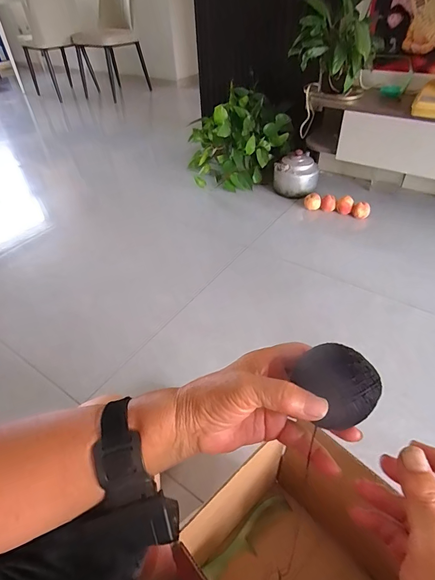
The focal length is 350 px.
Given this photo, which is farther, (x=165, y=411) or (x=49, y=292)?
(x=49, y=292)

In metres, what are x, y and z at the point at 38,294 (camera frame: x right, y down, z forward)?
(-0.779, 0.020, 1.515)

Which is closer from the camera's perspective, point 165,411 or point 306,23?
point 165,411

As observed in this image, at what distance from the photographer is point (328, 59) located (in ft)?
4.151

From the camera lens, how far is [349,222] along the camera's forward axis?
1.431 m

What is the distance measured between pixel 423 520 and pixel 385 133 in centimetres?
139.0

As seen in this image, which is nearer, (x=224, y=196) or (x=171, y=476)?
(x=171, y=476)

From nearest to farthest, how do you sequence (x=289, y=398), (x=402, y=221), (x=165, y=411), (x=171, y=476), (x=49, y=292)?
(x=289, y=398)
(x=165, y=411)
(x=171, y=476)
(x=402, y=221)
(x=49, y=292)

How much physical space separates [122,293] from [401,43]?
150.8cm

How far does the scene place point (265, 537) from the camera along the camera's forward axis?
656mm

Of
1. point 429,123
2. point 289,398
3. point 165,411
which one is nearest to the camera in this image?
point 289,398

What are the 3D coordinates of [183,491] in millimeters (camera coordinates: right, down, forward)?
(-72, 429, 742)

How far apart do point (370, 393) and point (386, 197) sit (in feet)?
4.957

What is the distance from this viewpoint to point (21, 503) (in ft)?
0.830

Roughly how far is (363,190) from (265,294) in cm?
79.9

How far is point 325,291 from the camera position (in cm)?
119.2

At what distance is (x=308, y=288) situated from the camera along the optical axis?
1.198 metres

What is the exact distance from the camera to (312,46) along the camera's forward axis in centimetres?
126.4

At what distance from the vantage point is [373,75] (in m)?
1.349

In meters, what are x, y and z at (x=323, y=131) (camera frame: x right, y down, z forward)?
(0.460, -0.687, 1.516)

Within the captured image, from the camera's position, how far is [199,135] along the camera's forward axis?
1.755 m

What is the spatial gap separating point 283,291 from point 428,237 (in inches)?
23.22

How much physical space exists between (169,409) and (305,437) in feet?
0.389
